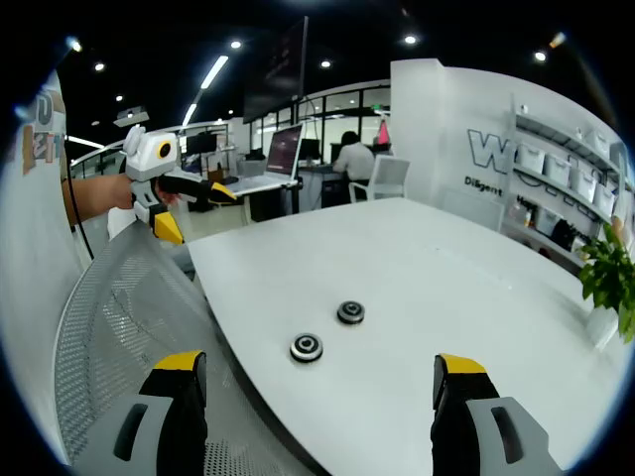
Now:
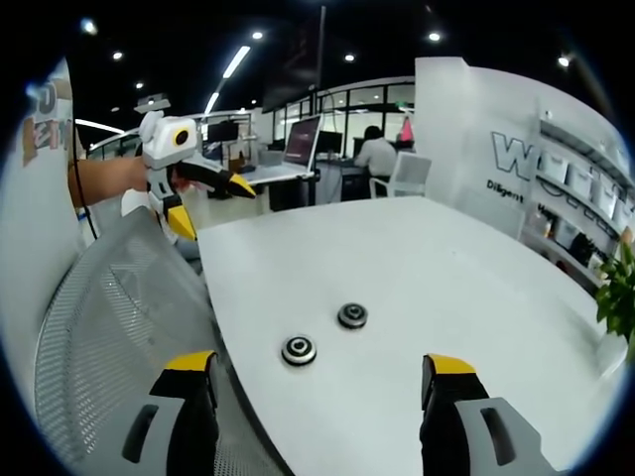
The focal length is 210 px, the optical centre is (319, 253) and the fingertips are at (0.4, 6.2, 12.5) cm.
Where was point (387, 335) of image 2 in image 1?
[386, 329]
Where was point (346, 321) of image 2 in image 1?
[346, 318]
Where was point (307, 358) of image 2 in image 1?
[314, 354]
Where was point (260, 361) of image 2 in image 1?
[269, 360]
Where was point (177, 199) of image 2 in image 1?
[162, 207]
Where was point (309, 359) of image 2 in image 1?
[316, 355]
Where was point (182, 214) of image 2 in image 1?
[168, 219]
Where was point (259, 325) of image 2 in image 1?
[263, 328]
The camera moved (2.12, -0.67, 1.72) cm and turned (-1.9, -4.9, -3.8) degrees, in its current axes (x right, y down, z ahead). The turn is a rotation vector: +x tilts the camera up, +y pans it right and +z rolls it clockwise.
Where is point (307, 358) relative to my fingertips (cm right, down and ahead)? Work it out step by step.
In image 1: (314, 354)
Lens distortion: small
With the camera's turn undone = (314, 354) rotated by (1.9, 4.9, 3.8) degrees = (326, 346)
Disparity in x = 326 - 307 = 19 px
Pixels from centre = 326 - 319 = 7 px
Depth = (focal length × move right - pixels from centre × move ahead) / disparity = (210 × 2.12 - 7 × 1.72) / 19 = (445.2 - 12.04) / 19 = 433.16 / 19 = 22.8 cm
Right of the camera ≈ -1.5 cm
Down from the camera ≈ 12.5 cm
Offset = (right, down, depth) - fingertips = (-1.5, 12.5, 22.8) - (0.4, 6.2, 12.5) = (-1.9, 6.3, 10.3) cm
Between the fingers? no
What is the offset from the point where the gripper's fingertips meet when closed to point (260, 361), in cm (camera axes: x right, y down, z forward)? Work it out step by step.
In image 1: (269, 360)
Lens distortion: large, but it has little effect on this depth
With the camera's turn undone = (269, 360) rotated by (1.9, 4.9, 3.8) degrees = (282, 347)
Disparity in x = 282 - 260 = 22 px
Pixels from centre = 282 - 319 = -37 px
Depth = (focal length × move right - pixels from centre × move ahead) / disparity = (210 × 2.12 - (-37) × 1.72) / 22 = (445.2 - (-63.64)) / 22 = 508.84 / 22 = 23.1 cm
Right of the camera ≈ -7.4 cm
Down from the camera ≈ 13.6 cm
Offset = (right, down, depth) - fingertips = (-7.4, 13.6, 23.1) - (0.4, 6.2, 12.5) = (-7.8, 7.4, 10.6) cm
Between the fingers? no
